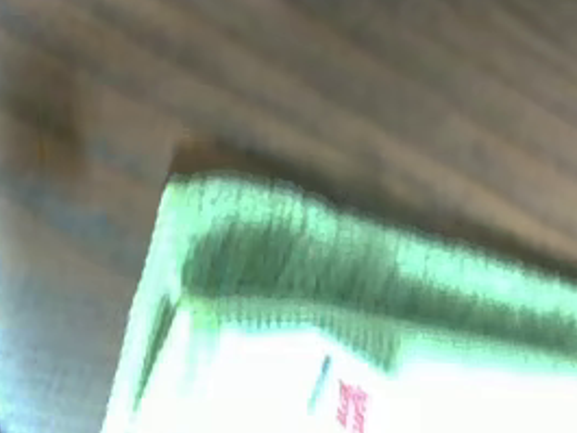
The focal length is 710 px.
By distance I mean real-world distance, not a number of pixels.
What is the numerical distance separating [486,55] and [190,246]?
0.270 ft

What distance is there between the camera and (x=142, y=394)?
156 mm

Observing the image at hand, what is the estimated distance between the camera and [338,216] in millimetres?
160

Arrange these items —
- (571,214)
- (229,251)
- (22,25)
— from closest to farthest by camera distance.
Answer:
(22,25), (229,251), (571,214)

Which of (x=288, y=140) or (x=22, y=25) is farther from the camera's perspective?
(x=288, y=140)

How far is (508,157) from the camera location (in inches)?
6.81

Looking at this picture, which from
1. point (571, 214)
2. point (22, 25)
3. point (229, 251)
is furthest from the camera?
point (571, 214)

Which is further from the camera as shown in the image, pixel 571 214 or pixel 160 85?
pixel 571 214

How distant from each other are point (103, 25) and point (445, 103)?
78 millimetres

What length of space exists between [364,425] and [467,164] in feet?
0.227

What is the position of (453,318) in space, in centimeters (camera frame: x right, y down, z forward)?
(4.2, 2.6, 17.8)

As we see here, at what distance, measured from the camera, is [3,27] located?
0.432 ft

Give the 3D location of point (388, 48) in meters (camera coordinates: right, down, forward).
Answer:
(0.023, -0.038, 0.157)

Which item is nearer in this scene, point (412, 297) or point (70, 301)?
point (70, 301)

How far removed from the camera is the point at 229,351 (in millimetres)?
159

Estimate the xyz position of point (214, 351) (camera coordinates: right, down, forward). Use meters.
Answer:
(-0.016, 0.030, 0.158)

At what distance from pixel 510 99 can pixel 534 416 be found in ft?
0.290

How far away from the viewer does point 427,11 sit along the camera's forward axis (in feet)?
0.517

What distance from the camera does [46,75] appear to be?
136 millimetres

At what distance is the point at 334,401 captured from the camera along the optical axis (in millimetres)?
171

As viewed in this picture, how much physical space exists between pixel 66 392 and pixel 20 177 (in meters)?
0.046

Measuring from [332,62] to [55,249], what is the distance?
69mm

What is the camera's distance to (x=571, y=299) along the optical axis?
0.188 meters
